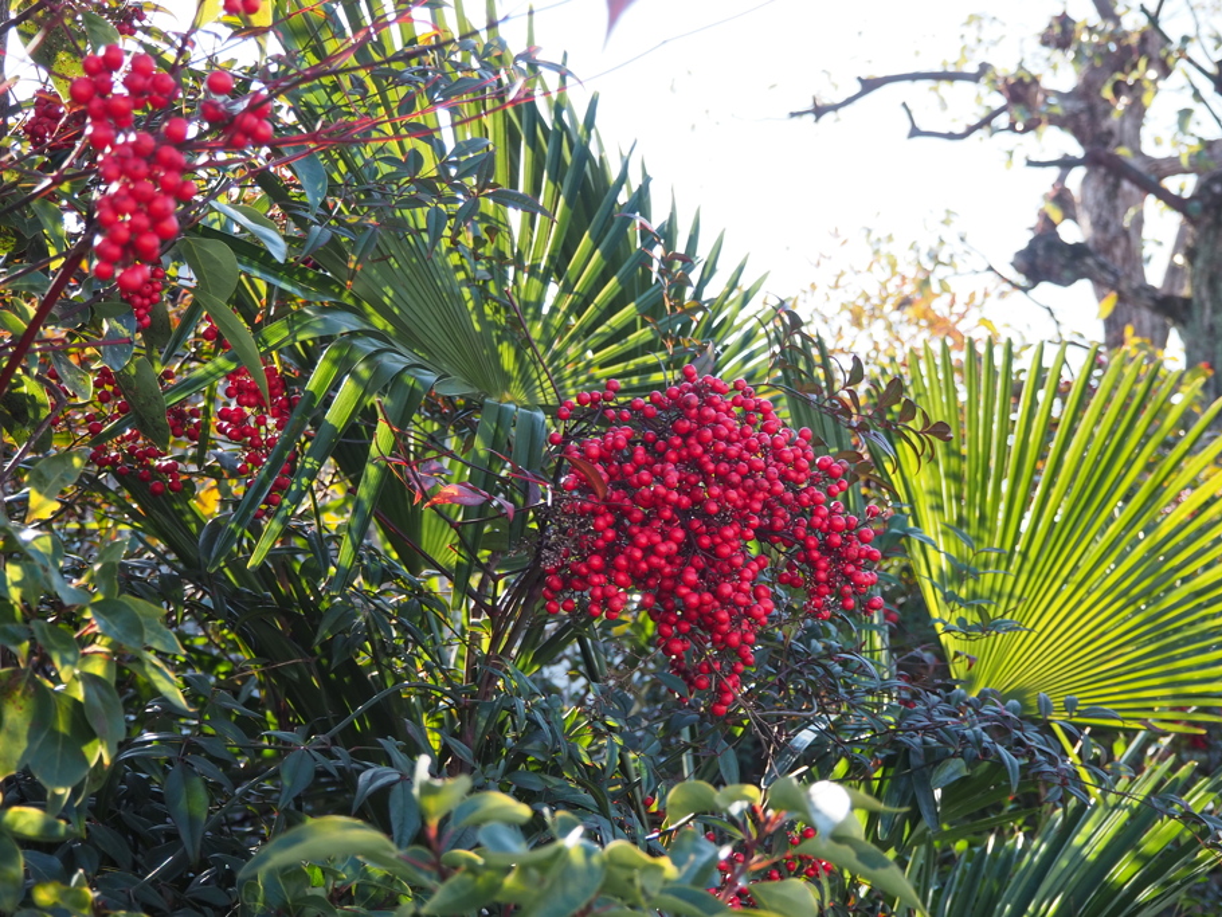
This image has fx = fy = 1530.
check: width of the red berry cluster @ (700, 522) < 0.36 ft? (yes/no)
No.
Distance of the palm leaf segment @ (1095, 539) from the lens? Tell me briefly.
About 6.1 ft.
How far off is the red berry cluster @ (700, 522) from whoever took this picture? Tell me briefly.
4.2 ft, roughly.
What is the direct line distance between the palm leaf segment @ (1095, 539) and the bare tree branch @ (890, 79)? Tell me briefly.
Approximately 9.0 ft.
